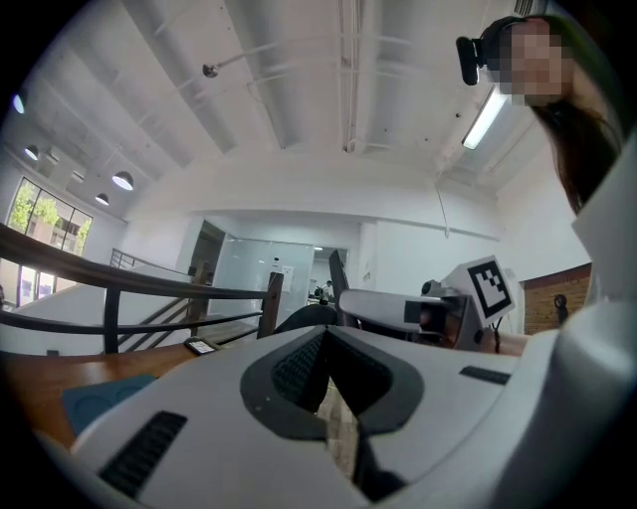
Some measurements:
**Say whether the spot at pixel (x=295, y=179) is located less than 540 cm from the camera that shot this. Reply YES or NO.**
YES

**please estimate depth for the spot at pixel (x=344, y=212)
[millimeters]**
The estimated depth of the spot at pixel (x=344, y=212) from the camera is 2006 mm.

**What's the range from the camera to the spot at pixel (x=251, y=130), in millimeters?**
The distance between the lens and the spot at pixel (x=251, y=130) is 2206 mm.

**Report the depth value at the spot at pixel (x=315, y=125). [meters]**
The distance between the lens and the spot at pixel (x=315, y=125) is 2.053 m.

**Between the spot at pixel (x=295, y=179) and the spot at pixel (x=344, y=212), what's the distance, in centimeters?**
The Euclidean distance from the spot at pixel (x=295, y=179) to the spot at pixel (x=344, y=212) measures 99.5 cm.

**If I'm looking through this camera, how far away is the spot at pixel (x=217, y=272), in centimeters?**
The spot at pixel (x=217, y=272) has a depth from the camera of 356.2 cm.

